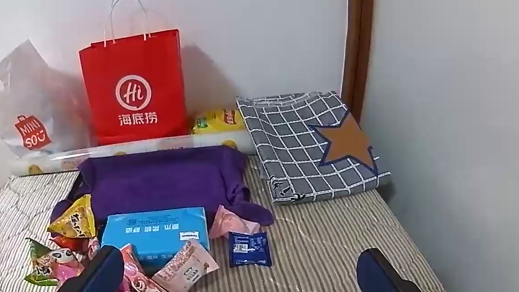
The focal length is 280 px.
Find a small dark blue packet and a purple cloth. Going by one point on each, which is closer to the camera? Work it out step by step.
Small dark blue packet: pixel (246, 248), depth ≈ 38.8 cm
Purple cloth: pixel (188, 177), depth ≈ 55.7 cm
Depths: 38.8 < 55.7
Closer: small dark blue packet
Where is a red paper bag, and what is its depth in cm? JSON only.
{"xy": [133, 75], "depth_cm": 54.2}
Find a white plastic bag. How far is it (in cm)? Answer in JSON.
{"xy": [36, 110], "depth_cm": 49.5}
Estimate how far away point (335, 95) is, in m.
0.67
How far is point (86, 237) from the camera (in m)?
0.36
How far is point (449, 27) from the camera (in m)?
0.36
